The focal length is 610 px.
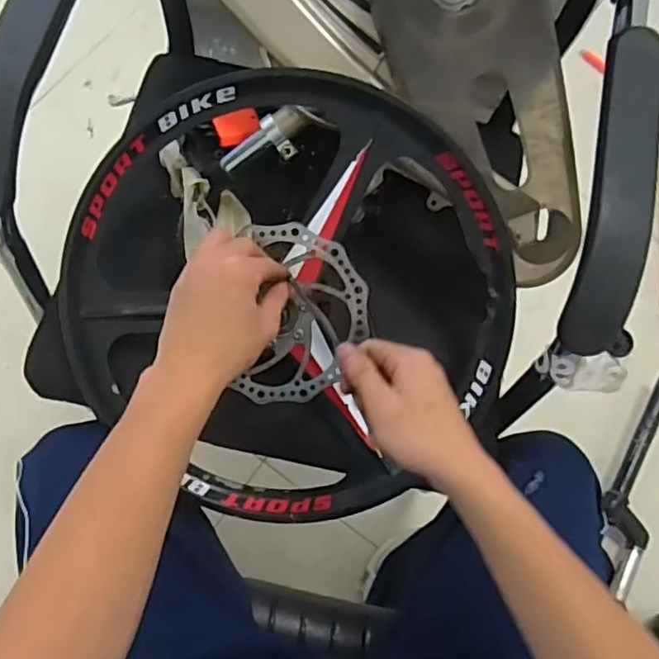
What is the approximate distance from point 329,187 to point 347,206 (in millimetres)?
24

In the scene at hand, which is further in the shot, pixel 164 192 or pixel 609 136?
pixel 164 192

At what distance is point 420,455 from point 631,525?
788 mm

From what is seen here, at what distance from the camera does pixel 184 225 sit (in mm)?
569

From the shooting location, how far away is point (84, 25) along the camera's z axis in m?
1.190

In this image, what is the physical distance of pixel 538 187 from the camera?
588 millimetres

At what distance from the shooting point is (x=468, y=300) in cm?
65.4

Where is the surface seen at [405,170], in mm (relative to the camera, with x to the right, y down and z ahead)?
(72, -151, 590)

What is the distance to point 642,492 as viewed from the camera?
1.088 m

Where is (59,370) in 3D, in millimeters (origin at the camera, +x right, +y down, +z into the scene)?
(-281, 42, 617)

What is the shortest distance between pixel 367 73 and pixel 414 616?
50.8 centimetres

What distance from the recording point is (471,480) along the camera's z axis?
403mm

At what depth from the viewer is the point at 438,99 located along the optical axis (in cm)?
56.2

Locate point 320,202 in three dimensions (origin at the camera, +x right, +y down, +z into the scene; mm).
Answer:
(-9, -115, 555)

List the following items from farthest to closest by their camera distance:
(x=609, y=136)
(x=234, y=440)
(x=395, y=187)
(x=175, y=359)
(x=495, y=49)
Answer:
(x=395, y=187), (x=234, y=440), (x=495, y=49), (x=609, y=136), (x=175, y=359)

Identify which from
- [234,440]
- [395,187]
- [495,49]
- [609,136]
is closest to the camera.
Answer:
[609,136]

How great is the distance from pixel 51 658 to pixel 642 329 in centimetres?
117.2

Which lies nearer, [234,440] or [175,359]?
[175,359]

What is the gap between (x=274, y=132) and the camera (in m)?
0.605

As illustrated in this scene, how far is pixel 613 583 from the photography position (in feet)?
3.386

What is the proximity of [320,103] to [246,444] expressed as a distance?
0.337m

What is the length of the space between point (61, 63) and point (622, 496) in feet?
4.261

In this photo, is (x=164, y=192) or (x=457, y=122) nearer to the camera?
(x=457, y=122)
